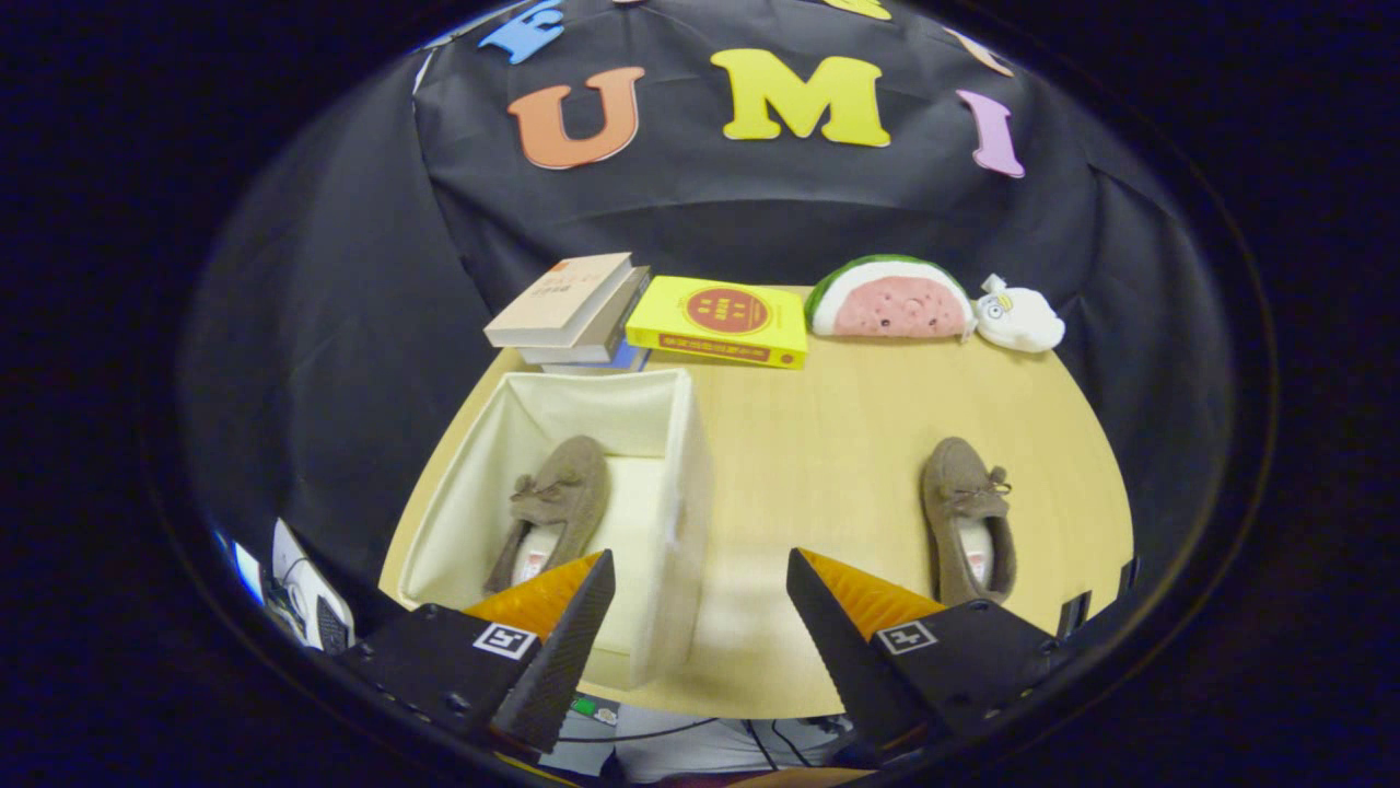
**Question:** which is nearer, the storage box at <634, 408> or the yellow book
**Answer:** the storage box

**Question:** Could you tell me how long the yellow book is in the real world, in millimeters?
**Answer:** ~265 millimeters

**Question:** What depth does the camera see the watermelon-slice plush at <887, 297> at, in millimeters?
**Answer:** ~483 millimeters

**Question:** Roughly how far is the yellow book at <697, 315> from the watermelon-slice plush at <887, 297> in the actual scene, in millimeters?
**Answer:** ~304 millimeters

